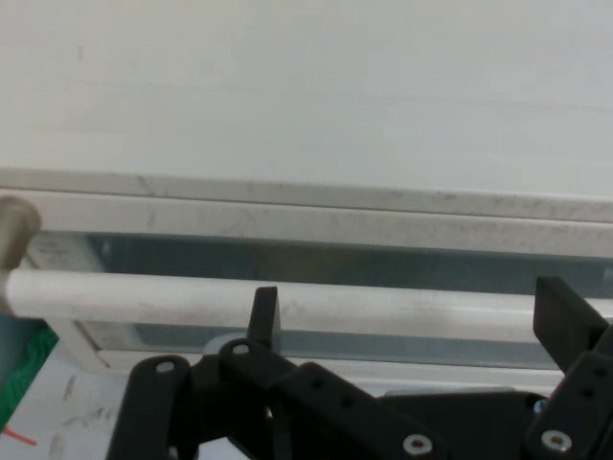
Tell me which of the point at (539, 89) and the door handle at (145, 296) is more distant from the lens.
point at (539, 89)
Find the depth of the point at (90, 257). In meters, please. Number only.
0.326
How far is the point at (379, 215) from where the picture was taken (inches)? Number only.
10.7
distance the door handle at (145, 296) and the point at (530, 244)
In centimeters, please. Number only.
18.3
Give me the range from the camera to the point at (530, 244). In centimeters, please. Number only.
28.6
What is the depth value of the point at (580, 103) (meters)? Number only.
0.297
